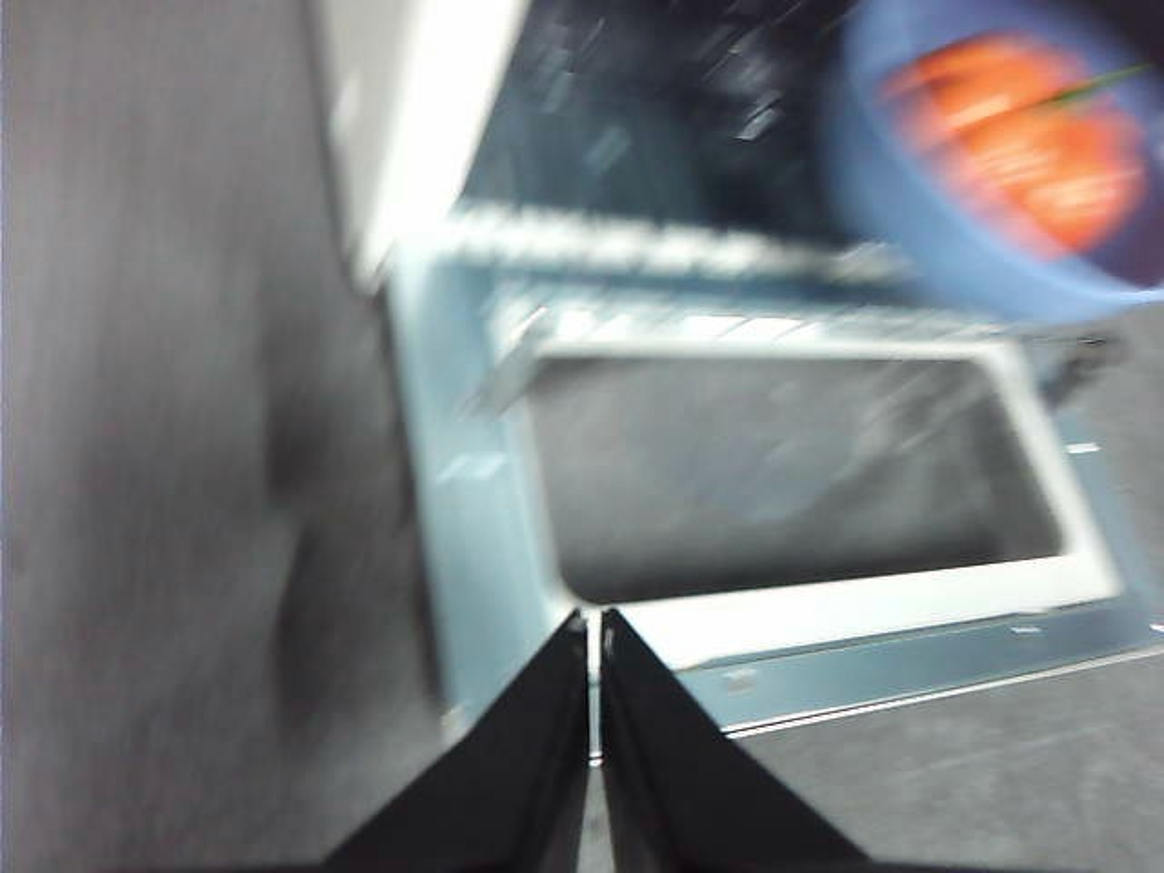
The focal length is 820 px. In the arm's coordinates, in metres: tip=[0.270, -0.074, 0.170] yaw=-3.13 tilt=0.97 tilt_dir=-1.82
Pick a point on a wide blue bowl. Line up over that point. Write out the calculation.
Wide blue bowl: at (886, 191)
Spot straight below the gripper: (428, 795)
Offset right in the picture: about 0.109 m
Offset up in the picture: about 0.168 m
Picture right, in the arm's axes = (cos(yaw), sin(yaw)) = (cos(-3.13), sin(-3.13)) = (-1.000, -0.012)
Picture up, in the arm's axes = (-sin(yaw), cos(yaw)) = (0.012, -1.000)
Move = offset right * picture right + offset up * picture up = 0.109 * (-1.000, -0.012) + 0.168 * (0.012, -1.000) = (-0.107, -0.169) m
Target = tip + move = (0.270, -0.074) + (-0.107, -0.169) = (0.163, -0.243) m
Distance to move = sqrt((-0.107)^2 + (-0.169)^2) = 0.200 m
Lined up before the move (within 0.02 m)? 0.200 >= 0.02, so no
